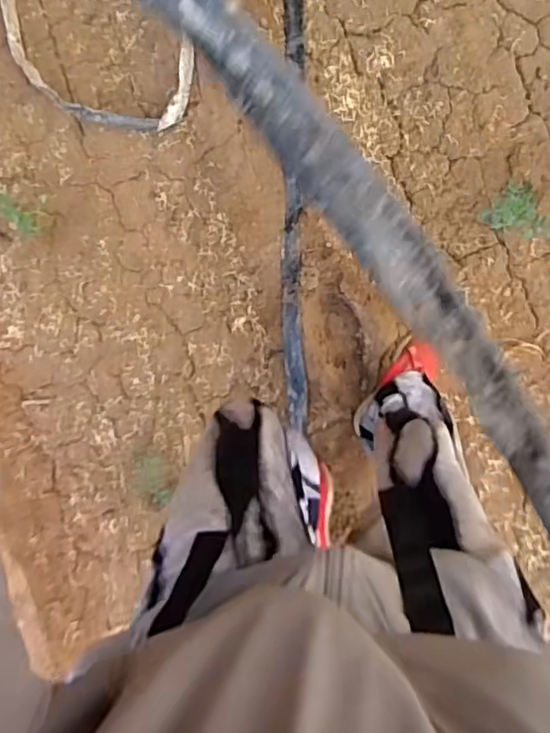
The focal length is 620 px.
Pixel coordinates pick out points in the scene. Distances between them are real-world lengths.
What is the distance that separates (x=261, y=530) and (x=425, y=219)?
0.882 m

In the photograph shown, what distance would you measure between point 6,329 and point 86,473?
42.1cm

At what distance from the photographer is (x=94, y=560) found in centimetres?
177.1

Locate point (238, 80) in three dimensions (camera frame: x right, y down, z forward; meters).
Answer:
(-0.020, -0.161, 0.325)

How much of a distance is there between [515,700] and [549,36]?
1.337m

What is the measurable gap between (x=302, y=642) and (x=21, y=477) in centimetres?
159.2

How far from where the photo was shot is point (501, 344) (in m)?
1.341

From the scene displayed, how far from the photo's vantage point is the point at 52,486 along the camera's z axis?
177.2 centimetres

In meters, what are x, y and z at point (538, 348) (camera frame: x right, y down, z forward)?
(0.598, -0.052, 1.334)

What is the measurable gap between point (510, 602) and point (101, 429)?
4.193 feet

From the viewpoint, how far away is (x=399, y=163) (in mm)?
1327

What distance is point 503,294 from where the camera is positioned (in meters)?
1.319

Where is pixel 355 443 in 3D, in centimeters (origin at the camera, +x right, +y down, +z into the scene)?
(19.2, 15.1, 142.7)

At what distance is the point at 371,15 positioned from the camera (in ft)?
4.125

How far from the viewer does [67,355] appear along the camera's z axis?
1670mm

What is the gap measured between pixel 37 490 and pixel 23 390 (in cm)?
25.7

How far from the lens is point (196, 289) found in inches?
60.53

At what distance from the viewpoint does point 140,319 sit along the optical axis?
5.265 feet
